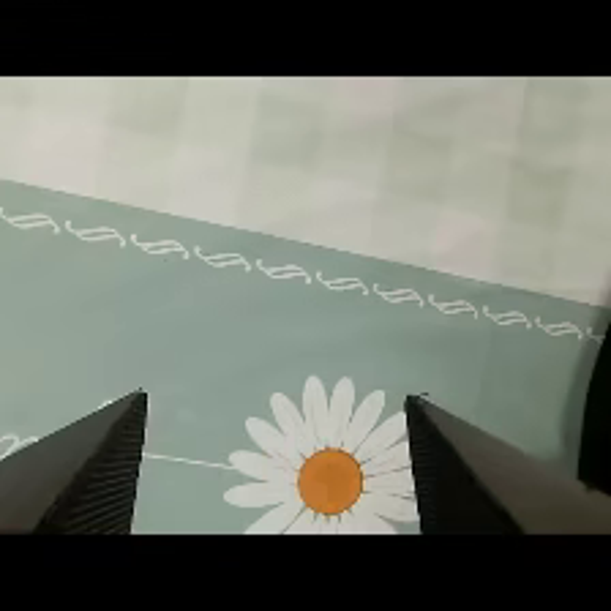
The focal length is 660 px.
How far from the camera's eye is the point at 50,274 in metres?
0.345

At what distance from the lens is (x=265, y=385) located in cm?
36.3

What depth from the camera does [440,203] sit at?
1.251 ft

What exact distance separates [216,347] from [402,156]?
15.2 cm

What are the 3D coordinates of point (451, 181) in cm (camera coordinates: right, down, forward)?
(9.7, -7.9, 38.2)

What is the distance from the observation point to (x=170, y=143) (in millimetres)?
354

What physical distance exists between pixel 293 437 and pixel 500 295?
0.487 ft

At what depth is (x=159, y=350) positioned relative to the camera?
35.4 cm

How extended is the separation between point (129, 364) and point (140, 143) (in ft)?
0.390

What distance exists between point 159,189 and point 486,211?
19.0 cm

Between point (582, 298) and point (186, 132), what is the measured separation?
0.832ft

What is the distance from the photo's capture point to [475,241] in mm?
385

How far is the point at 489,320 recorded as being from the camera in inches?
15.22

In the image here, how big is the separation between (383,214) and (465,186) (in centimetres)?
5.3

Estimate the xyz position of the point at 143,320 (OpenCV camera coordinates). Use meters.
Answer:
(-0.076, 0.002, 0.353)

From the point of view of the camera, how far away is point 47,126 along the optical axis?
344mm

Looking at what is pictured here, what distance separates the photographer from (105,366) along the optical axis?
0.349 metres

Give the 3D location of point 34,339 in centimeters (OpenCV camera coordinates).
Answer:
(-13.1, 1.2, 34.3)
